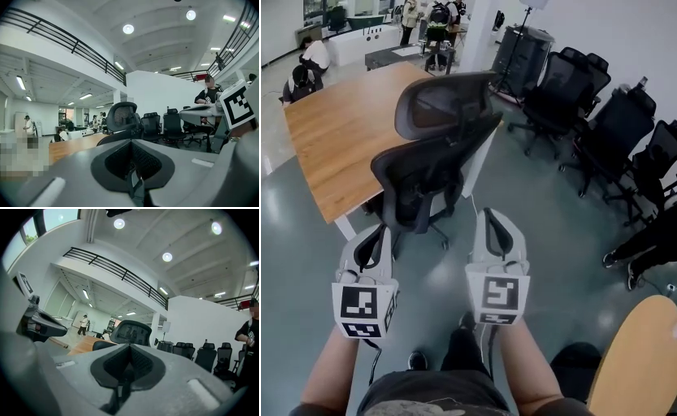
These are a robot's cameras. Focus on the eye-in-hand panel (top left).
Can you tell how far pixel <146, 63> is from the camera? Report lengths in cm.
587.0 cm.
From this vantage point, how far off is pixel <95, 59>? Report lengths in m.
I'd say 2.113 m.
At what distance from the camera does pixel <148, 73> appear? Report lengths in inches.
Looks like 128.5 in.
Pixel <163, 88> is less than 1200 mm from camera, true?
No.
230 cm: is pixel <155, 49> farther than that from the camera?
Yes.
